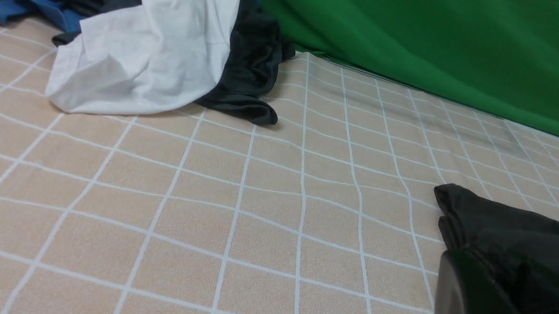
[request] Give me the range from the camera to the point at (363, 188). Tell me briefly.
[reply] The point at (363, 188) has a depth from the camera of 0.407 m.
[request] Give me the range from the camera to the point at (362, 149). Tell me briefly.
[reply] The point at (362, 149) has a depth from the camera of 0.465 m.
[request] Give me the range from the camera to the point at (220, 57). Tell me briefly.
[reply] The point at (220, 57) has a depth from the camera of 0.450 m.
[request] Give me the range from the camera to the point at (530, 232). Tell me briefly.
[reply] The point at (530, 232) has a depth from the camera of 0.376 m.
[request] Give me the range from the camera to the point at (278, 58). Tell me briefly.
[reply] The point at (278, 58) has a depth from the camera of 0.532 m.
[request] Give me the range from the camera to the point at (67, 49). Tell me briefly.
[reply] The point at (67, 49) has a depth from the camera of 0.415 m.
